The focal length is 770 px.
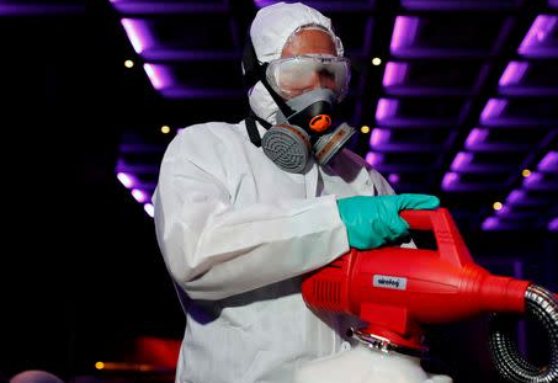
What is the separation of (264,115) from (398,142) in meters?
8.44

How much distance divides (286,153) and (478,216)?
12507 mm

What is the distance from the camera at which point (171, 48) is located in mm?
6853

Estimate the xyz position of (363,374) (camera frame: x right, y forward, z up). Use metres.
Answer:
(0.11, 1.02, -0.24)

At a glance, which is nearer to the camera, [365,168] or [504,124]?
[365,168]

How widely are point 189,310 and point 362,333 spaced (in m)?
0.34

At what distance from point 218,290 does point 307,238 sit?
0.49ft

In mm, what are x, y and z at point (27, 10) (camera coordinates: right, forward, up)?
(-1918, 5874, 1384)

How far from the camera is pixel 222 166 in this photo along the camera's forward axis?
50.8 inches

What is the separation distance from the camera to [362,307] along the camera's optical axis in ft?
3.51

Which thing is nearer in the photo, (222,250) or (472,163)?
(222,250)

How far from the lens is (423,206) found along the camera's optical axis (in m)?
1.07

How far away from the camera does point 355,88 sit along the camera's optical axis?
7.77 metres

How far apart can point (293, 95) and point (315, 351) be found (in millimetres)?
444

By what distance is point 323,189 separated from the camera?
4.58 ft

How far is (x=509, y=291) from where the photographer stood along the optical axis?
95cm

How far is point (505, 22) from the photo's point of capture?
20.8ft

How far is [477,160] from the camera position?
10423 mm

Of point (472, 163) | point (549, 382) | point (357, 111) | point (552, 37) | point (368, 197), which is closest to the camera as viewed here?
point (549, 382)

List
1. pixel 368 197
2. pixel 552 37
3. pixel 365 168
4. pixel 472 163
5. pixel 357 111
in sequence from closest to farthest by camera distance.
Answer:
1. pixel 368 197
2. pixel 365 168
3. pixel 552 37
4. pixel 357 111
5. pixel 472 163

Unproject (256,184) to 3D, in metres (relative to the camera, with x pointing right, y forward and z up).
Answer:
(-0.04, 1.31, 0.01)

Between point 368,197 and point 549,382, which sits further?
point 368,197

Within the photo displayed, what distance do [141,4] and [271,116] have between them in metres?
4.84
